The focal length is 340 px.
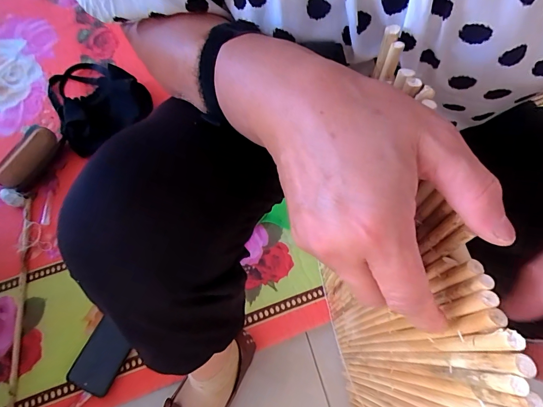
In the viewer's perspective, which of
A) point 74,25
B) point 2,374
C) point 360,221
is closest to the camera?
point 360,221

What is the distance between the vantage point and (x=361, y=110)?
0.148 m

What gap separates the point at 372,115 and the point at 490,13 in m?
0.107

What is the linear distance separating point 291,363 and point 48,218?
1.822 ft

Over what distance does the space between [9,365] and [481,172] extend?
0.728 m

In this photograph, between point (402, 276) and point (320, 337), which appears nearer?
point (402, 276)

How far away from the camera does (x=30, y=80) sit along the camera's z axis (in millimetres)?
879

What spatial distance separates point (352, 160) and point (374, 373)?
0.313 meters

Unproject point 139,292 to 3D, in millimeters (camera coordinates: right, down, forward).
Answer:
(-95, 64, 243)

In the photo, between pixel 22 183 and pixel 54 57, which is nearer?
pixel 22 183

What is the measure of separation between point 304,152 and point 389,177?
0.135 feet

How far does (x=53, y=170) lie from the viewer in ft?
2.355

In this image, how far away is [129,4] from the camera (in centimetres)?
25.4

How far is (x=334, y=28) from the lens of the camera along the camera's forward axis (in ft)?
0.766

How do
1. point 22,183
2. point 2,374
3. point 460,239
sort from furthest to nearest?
point 22,183
point 2,374
point 460,239

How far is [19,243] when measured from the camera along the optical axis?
0.641 m

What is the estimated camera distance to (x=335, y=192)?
0.146 meters

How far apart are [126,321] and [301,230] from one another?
0.151m

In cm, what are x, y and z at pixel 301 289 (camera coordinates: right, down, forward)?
(5.6, 15.8, 62.3)

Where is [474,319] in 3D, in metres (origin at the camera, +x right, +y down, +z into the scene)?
(0.096, 0.054, 0.159)

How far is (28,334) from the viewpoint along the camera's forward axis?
1.858 ft

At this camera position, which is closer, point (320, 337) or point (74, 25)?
point (320, 337)

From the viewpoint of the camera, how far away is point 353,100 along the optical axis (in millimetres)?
150
